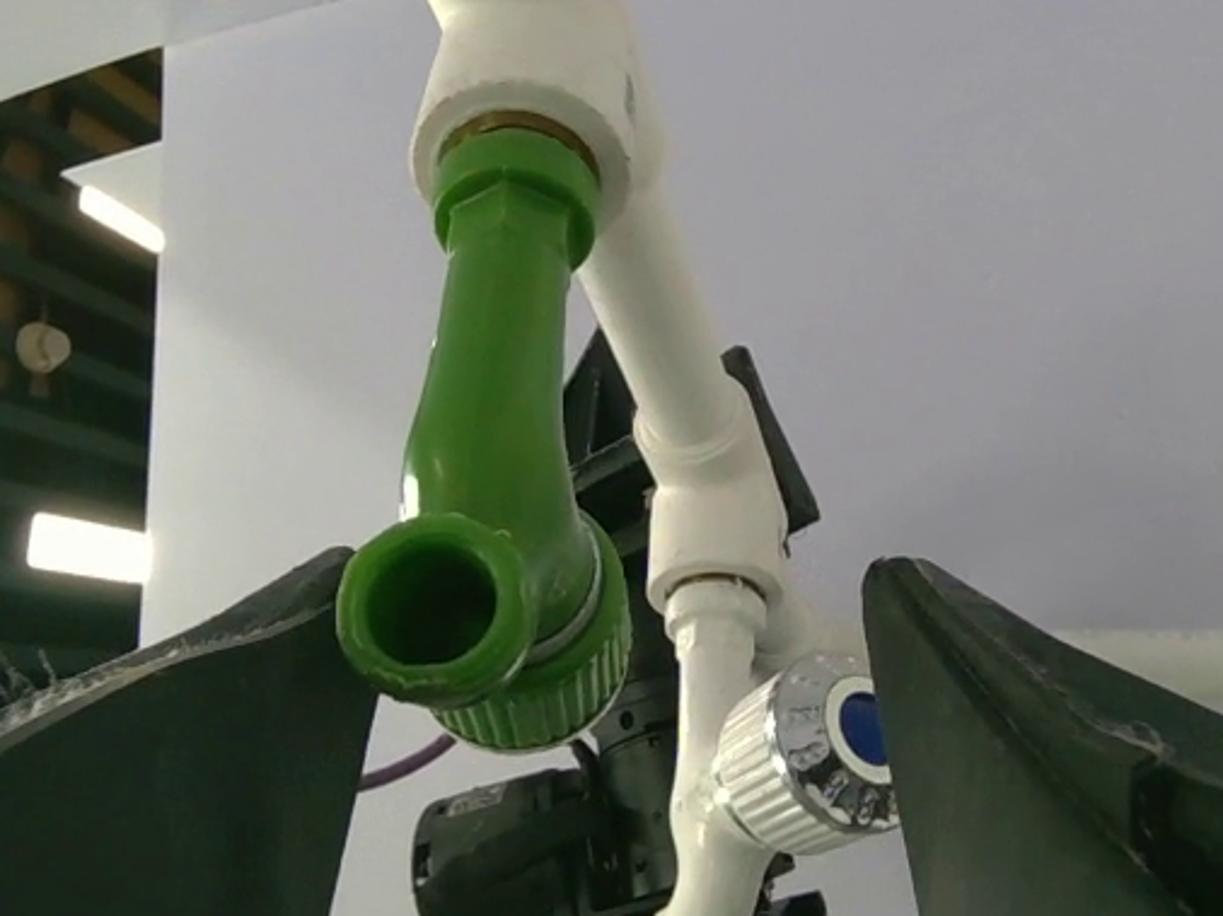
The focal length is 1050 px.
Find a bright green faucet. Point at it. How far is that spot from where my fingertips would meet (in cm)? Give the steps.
Where the fingertips would meet: at (627, 575), depth ≈ 14.9 cm
Bright green faucet: at (484, 615), depth ≈ 12.3 cm
Forward = object depth - fingertip depth = 12.3 - 14.9 = -2.6 cm
Right of the fingertips ≈ -1.6 cm
Down from the fingertips ≈ 0.2 cm
Distance = √(forward² + right² + down²) = √((-2.6)² + (-1.6)² + 0.2²) = 3.1 cm
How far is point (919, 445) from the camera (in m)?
0.628
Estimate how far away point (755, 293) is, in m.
0.680
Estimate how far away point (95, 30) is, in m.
0.870
